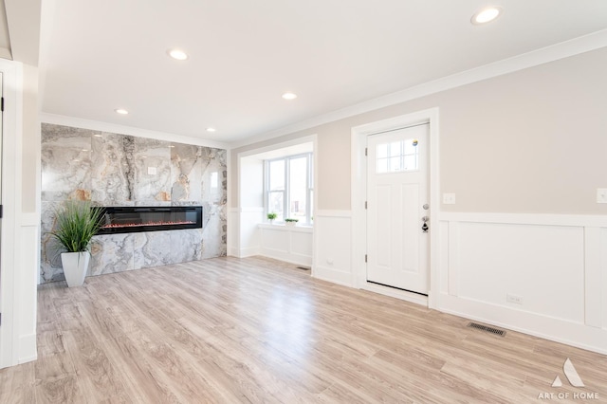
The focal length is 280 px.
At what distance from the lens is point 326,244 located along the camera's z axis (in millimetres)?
4195

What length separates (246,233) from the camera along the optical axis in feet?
19.7

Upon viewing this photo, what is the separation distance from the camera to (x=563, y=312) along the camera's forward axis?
2303 millimetres

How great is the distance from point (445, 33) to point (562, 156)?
1419 millimetres

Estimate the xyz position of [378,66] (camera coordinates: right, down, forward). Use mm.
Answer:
(724, -1298, 2674)

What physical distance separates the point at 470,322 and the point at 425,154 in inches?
71.6

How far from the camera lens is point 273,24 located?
2.05 meters

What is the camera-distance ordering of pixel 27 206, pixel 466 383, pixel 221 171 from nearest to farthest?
pixel 466 383 < pixel 27 206 < pixel 221 171

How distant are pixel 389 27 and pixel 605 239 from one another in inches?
91.2

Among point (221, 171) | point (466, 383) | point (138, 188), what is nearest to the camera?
point (466, 383)

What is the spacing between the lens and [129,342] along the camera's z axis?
2.30 metres

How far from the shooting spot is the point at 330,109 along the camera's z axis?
3.91 metres

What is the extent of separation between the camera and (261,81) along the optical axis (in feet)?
9.77

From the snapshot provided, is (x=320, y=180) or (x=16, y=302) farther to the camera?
(x=320, y=180)

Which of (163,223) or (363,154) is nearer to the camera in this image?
(363,154)

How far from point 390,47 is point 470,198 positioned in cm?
164

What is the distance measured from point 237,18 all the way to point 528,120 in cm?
258

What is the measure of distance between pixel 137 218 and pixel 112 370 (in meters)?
3.45

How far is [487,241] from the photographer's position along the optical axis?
8.83 ft

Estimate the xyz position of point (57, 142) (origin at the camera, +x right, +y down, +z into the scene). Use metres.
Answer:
(-3.67, -0.88, 4.16)

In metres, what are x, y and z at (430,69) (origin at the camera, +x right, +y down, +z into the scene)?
(1.24, -1.30, 2.73)

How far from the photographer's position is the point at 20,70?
2.05 m

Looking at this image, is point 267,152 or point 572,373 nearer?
point 572,373
